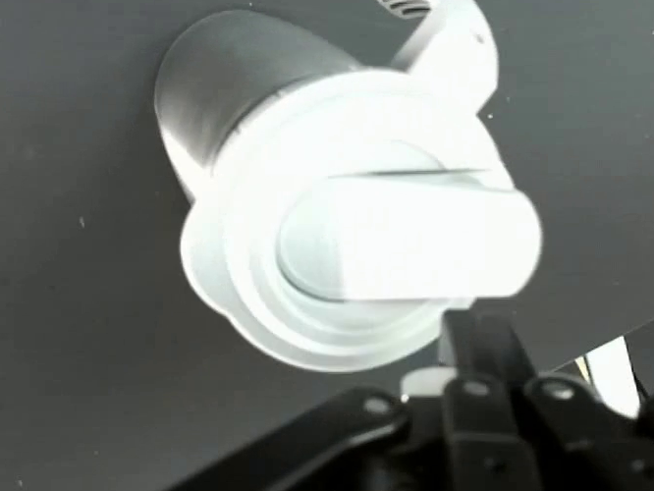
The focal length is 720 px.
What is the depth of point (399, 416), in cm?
12.0
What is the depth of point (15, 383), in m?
0.442
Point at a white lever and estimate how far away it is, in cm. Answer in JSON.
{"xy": [389, 237], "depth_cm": 18.7}
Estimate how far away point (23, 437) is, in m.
0.458
